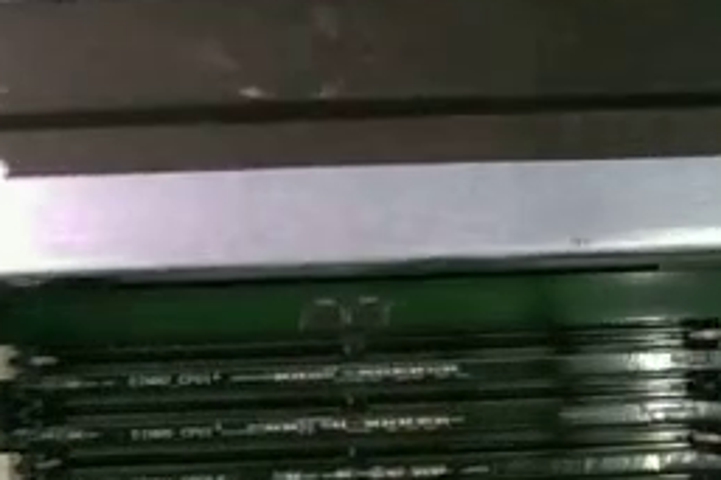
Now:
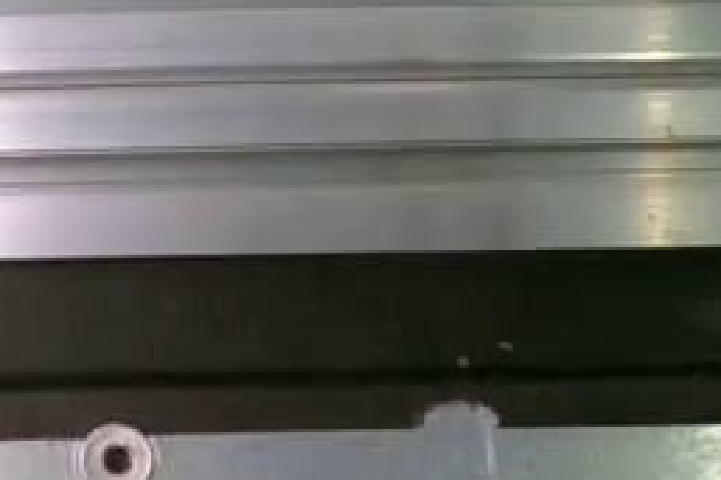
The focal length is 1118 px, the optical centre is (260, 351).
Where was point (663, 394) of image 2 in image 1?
[171, 142]
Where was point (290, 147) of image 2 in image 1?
hidden
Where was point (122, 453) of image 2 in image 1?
out of view
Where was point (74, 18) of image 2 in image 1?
out of view
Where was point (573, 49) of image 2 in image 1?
out of view
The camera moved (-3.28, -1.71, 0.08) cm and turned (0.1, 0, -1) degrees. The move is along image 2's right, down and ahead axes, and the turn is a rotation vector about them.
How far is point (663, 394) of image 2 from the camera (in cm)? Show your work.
Match in image 1: (171, 142)
Lens distortion: small
Corrected for the turn = (171, 142) rotated by (-0.1, 0, 1) degrees = (175, 142)
Parallax in x = 175 - 663 = -488 px
Pixels from centre = 175 - 260 = -85 px
Depth = (focal length * move right - pixels from centre * move ahead) / parallax = (1118 * (-3.28) - (-85) * 0.08) / (-488) = (-3667.04 - (-6.8)) / (-488) = -3660.24 / (-488) = 7.5 cm
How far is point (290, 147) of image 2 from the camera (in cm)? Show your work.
Match in image 1: hidden, so can't triangulate
Depth by eye ~ 25.4 cm
